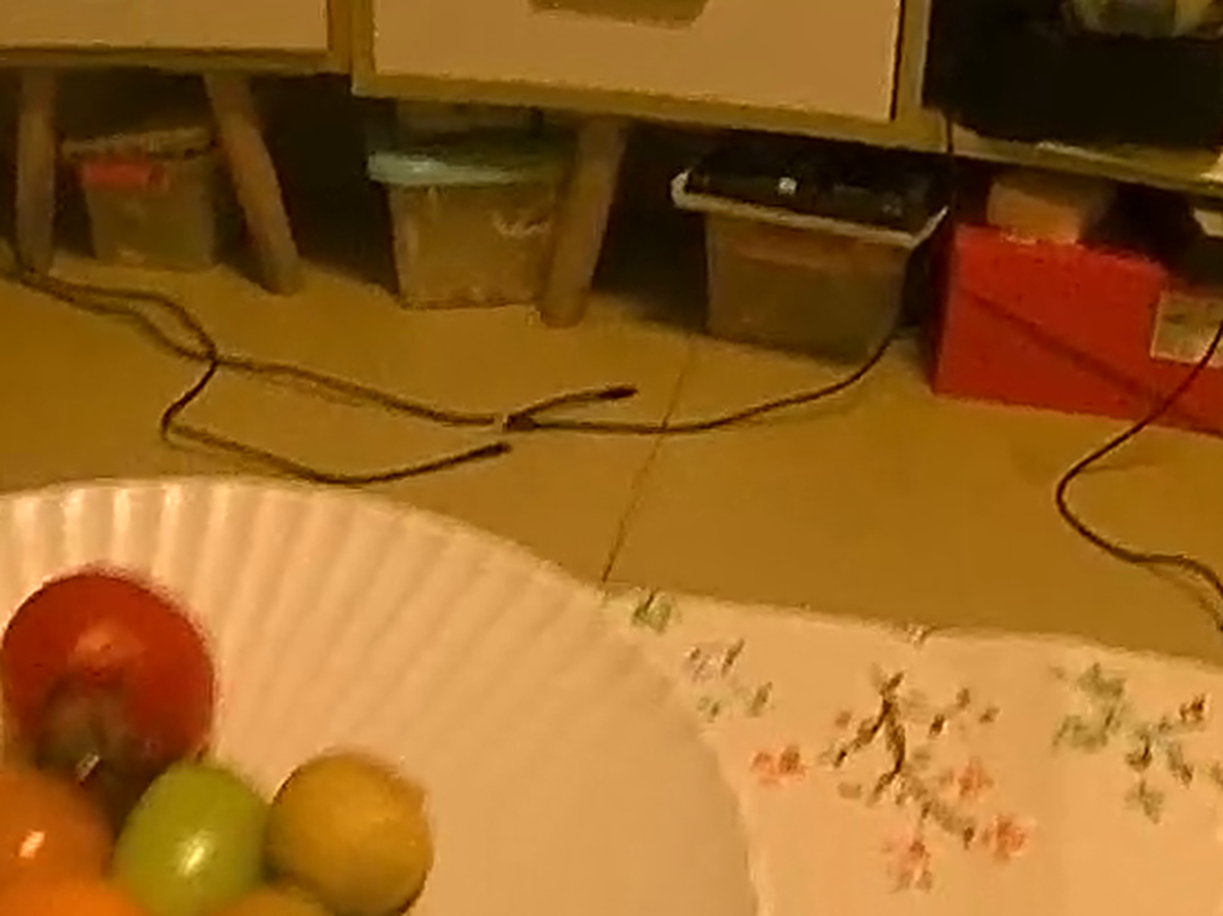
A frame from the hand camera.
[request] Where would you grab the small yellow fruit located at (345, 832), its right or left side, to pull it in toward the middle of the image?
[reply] right
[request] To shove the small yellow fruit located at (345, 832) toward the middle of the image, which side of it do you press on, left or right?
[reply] left
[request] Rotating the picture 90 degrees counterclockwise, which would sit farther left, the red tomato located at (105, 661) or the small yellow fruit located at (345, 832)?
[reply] the red tomato
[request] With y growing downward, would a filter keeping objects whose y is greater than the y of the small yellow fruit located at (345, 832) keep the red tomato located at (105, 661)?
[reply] no
